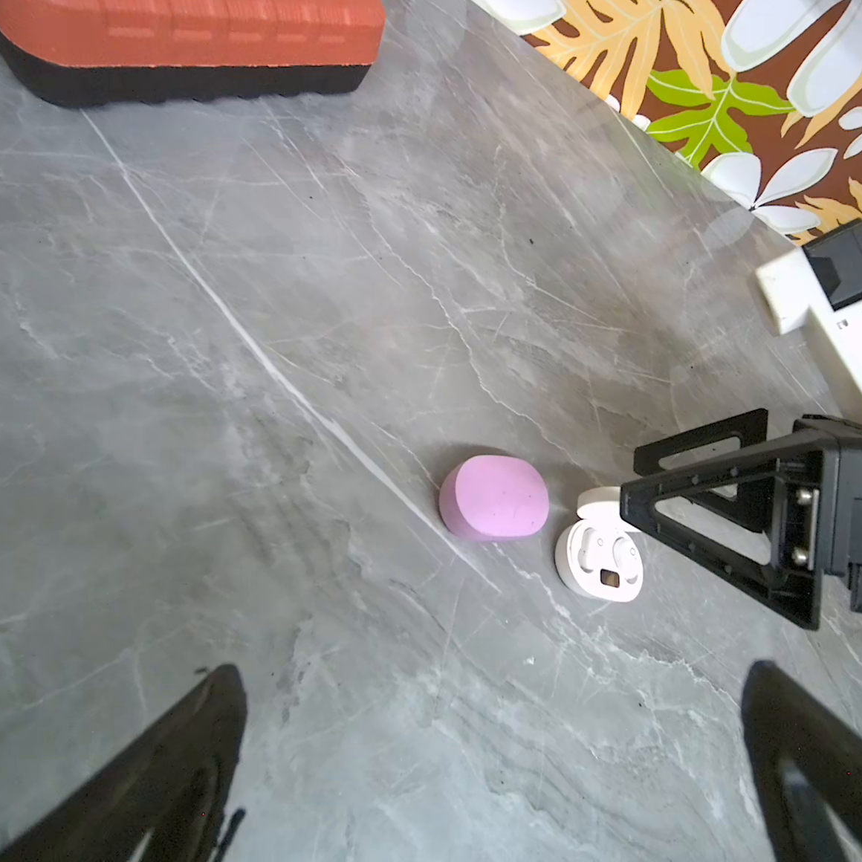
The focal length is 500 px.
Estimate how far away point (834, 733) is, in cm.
7.4
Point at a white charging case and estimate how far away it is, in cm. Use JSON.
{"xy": [596, 553], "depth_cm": 29.0}
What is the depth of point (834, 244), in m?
0.211
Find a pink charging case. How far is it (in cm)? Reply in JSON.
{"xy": [492, 492], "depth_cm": 25.5}
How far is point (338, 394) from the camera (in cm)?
25.7
